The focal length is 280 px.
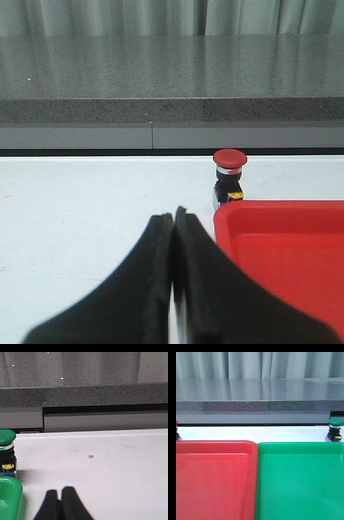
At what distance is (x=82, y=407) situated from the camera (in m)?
0.556

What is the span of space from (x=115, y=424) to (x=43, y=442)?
15.3 cm

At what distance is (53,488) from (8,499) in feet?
0.219

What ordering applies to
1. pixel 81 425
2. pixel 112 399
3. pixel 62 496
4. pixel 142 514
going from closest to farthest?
pixel 62 496 → pixel 142 514 → pixel 112 399 → pixel 81 425

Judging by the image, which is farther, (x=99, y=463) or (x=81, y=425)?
(x=81, y=425)

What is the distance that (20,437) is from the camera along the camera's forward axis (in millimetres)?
540

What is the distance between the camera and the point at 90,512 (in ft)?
1.196

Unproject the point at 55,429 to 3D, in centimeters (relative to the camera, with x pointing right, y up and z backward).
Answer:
(-6.0, 1.4, -56.7)

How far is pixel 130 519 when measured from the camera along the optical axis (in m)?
0.357

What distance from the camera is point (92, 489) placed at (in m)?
0.405

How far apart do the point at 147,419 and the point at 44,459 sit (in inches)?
9.02

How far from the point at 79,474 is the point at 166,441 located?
191 millimetres

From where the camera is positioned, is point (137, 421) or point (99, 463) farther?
point (137, 421)

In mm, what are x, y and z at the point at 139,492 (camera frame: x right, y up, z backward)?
(78, -79, -404)

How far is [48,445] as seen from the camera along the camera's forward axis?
51.4 centimetres

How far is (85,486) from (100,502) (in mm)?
39

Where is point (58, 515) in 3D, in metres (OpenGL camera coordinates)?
(-0.008, -0.026, -0.089)

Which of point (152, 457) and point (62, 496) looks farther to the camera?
point (152, 457)

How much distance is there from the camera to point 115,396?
0.523m

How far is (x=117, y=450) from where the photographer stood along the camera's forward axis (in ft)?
1.636

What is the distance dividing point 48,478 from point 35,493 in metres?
0.037

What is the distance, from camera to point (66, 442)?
20.60 inches

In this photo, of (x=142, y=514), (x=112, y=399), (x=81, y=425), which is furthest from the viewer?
(x=81, y=425)
